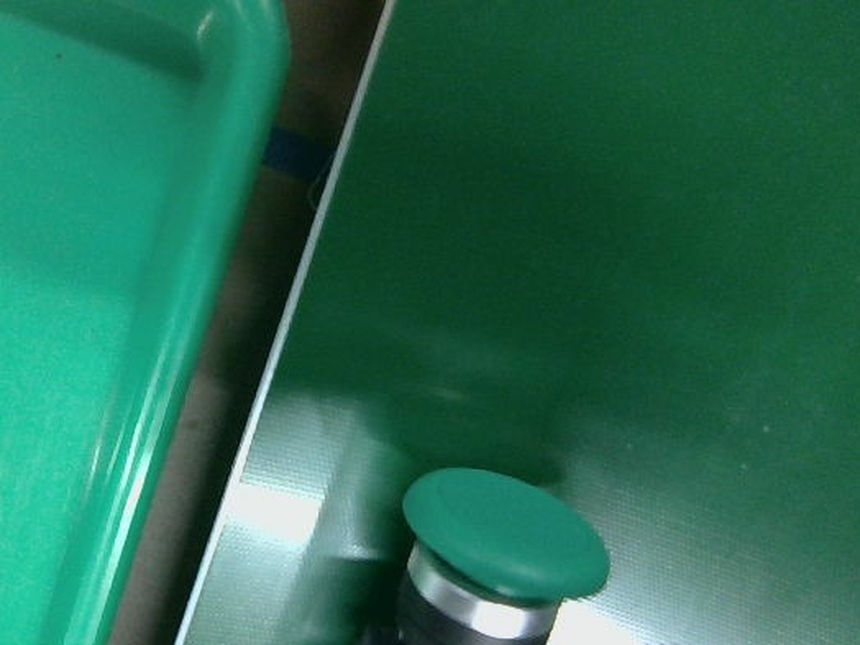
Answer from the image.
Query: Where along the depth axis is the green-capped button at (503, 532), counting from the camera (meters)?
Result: The green-capped button at (503, 532) sits about 0.141 meters away.
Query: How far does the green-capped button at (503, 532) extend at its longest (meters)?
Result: I make the green-capped button at (503, 532) about 0.040 meters.
